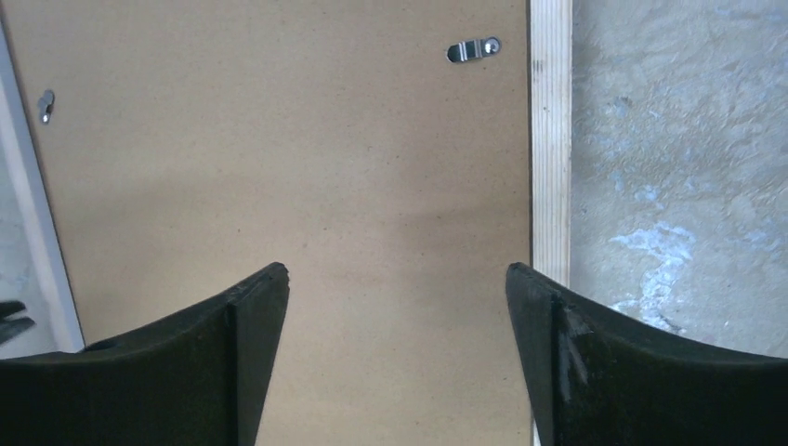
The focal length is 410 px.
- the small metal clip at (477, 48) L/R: right
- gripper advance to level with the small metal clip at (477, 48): 0.094 m
